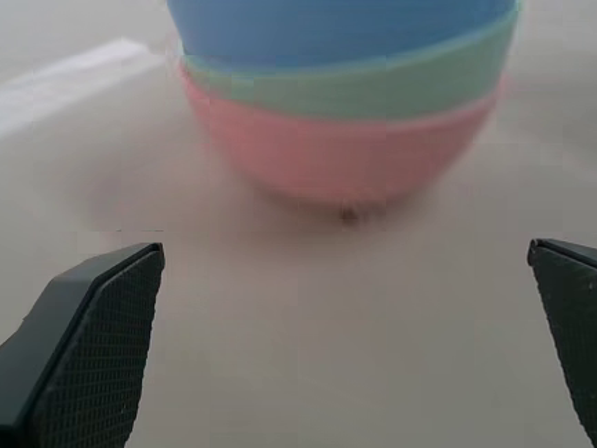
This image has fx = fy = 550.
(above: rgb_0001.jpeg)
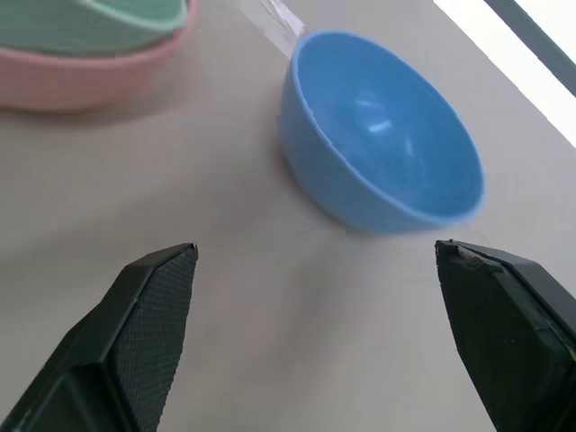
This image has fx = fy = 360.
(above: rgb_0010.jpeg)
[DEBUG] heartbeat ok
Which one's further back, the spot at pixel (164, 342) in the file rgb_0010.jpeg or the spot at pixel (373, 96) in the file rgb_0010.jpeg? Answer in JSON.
{"result": "spot at pixel (373, 96) in the file rgb_0010.jpeg"}

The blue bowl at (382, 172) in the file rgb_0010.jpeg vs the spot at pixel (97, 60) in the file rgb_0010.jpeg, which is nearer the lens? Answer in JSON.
{"result": "spot at pixel (97, 60) in the file rgb_0010.jpeg"}

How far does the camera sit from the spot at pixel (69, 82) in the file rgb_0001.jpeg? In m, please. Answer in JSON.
{"result_m": 0.365}

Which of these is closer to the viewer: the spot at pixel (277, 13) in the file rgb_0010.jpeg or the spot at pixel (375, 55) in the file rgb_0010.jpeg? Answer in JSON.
{"result": "spot at pixel (375, 55) in the file rgb_0010.jpeg"}

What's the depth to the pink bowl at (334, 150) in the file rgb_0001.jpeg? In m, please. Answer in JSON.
{"result_m": 0.196}

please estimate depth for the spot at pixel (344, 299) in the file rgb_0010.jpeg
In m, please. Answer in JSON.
{"result_m": 0.195}

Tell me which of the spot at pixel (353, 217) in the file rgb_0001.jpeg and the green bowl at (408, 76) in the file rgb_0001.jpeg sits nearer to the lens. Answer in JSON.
{"result": "green bowl at (408, 76) in the file rgb_0001.jpeg"}

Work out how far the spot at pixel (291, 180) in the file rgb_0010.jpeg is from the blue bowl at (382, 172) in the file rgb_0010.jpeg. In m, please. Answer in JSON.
{"result_m": 0.075}

